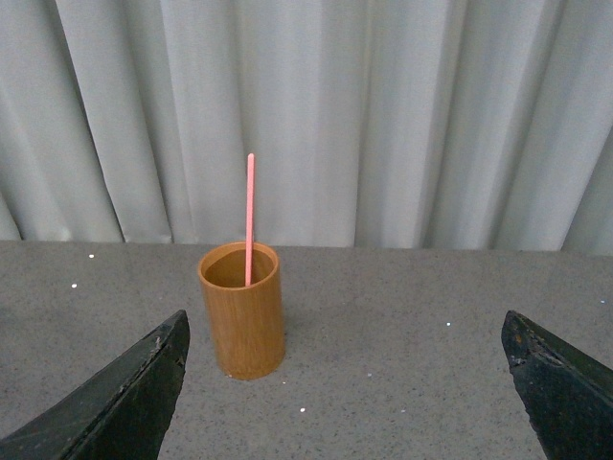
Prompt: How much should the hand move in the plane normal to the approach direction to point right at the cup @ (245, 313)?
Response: Left 6.7 cm, then down 18.0 cm

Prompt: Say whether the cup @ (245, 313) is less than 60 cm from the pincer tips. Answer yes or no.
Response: Yes

